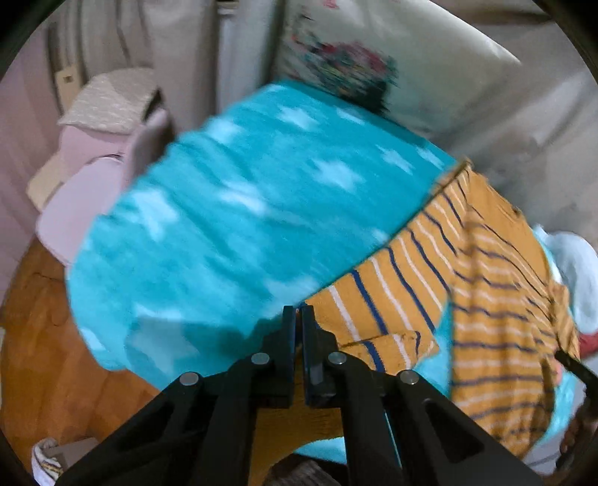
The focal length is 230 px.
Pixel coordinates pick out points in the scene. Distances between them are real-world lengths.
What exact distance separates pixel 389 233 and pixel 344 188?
70 mm

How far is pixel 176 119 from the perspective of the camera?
21.13 inches

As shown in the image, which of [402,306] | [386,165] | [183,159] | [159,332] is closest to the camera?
[159,332]

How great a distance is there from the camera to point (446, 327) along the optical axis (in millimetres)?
196

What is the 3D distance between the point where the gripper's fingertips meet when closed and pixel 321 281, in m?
0.07

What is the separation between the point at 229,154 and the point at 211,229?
0.10 m

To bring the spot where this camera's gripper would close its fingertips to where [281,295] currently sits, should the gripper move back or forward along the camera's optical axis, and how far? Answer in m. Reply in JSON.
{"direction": "forward", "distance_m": 0.047}

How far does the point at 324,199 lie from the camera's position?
23.3 cm

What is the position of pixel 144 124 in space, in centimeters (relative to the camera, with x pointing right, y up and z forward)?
(-43.8, 36.3, 47.3)

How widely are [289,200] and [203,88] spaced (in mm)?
520

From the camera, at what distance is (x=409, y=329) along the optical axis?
17.1 cm

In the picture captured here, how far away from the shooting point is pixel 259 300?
0.567 feet

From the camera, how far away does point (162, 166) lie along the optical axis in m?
0.21

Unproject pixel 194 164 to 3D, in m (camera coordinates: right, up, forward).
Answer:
(-0.110, 0.093, 0.215)

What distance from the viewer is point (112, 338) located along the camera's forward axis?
128 millimetres

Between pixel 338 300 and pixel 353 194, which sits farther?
pixel 353 194

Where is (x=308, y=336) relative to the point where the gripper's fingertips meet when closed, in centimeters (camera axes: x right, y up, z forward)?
(0.5, -0.1, -3.7)

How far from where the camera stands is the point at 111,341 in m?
0.13

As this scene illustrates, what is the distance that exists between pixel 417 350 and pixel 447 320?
69 millimetres

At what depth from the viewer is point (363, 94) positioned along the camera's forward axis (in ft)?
1.02

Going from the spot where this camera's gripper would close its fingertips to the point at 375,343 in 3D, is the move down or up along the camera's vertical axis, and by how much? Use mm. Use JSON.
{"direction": "down", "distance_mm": 32}

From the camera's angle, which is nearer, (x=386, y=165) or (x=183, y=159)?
(x=183, y=159)

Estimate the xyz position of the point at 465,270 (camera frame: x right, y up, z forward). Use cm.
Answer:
(20.2, -2.3, 22.4)

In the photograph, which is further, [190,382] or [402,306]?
[402,306]

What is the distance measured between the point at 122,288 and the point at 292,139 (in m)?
0.25

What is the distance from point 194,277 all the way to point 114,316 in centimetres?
8.0

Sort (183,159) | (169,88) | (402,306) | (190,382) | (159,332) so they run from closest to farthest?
(190,382), (159,332), (402,306), (183,159), (169,88)
